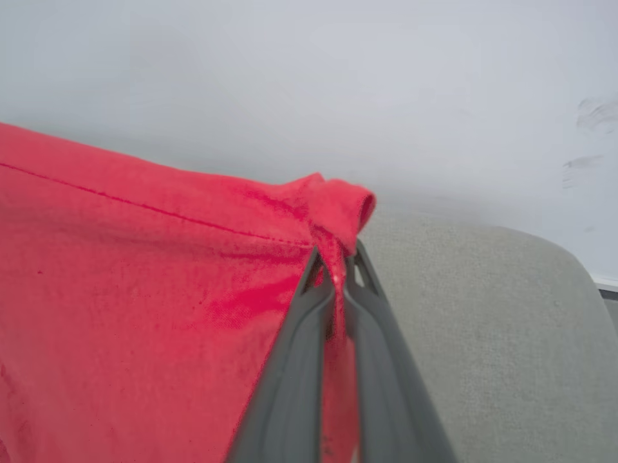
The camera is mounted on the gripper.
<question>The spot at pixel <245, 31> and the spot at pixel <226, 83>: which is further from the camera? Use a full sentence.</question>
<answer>Measured from the camera, the farther of the spot at pixel <245, 31> and the spot at pixel <226, 83> is the spot at pixel <226, 83>.</answer>
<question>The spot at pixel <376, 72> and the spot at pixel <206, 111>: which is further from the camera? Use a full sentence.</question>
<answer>Measured from the camera, the farther of the spot at pixel <376, 72> and the spot at pixel <206, 111> is the spot at pixel <206, 111>.</answer>
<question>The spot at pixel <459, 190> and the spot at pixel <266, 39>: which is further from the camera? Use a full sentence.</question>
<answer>Measured from the camera, the farther of the spot at pixel <459, 190> and the spot at pixel <266, 39> is the spot at pixel <459, 190>.</answer>
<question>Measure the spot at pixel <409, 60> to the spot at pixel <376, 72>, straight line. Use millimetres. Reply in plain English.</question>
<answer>Straight-line distance, the spot at pixel <409, 60> to the spot at pixel <376, 72>: 46 millimetres.</answer>
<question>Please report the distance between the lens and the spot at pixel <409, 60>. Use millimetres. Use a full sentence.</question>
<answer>The distance from the camera to the spot at pixel <409, 60> comes out to 403 millimetres.</answer>
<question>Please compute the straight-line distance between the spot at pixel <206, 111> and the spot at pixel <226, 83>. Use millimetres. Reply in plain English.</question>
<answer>Straight-line distance, the spot at pixel <206, 111> to the spot at pixel <226, 83>: 71 millimetres.</answer>
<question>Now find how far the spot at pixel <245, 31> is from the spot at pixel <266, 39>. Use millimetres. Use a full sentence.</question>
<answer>As the crow flies, the spot at pixel <266, 39> to the spot at pixel <245, 31> is 30 millimetres.</answer>
